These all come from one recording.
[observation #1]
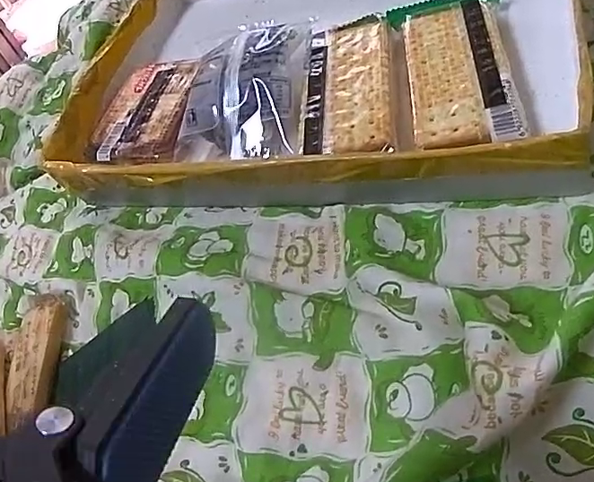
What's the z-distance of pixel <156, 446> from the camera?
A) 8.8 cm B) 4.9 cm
A
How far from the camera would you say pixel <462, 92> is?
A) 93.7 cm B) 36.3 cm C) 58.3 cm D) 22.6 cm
D
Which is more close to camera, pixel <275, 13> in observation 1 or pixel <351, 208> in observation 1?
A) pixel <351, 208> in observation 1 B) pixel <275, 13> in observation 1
A
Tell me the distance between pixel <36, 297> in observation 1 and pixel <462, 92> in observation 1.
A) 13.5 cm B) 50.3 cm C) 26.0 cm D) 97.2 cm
C
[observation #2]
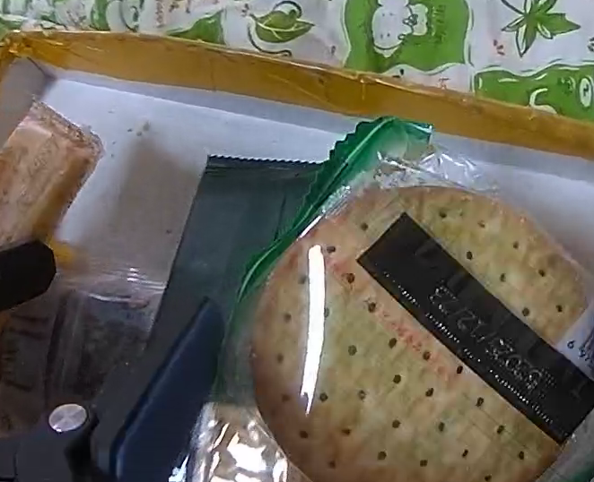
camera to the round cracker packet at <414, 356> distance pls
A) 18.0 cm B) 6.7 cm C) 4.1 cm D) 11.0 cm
D
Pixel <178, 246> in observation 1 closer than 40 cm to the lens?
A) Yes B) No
A
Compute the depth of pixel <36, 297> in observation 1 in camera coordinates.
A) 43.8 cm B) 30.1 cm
B
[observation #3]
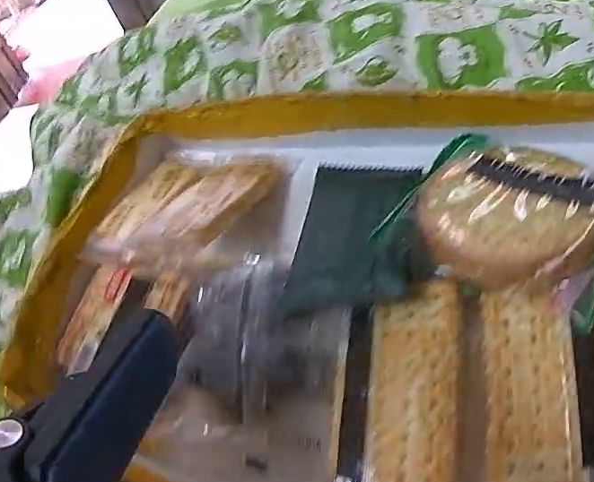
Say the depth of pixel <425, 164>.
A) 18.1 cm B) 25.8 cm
B
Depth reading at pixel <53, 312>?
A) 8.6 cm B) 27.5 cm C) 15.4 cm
B
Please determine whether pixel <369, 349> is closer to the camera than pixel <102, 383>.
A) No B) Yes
A
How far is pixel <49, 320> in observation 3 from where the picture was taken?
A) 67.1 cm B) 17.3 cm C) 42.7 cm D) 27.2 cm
D
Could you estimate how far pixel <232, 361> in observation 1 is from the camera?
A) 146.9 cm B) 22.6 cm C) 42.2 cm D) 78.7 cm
B
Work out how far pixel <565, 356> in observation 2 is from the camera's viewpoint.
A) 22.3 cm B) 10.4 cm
B
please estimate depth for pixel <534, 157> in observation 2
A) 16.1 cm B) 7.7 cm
A
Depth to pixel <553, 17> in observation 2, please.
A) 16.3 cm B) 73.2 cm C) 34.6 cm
A
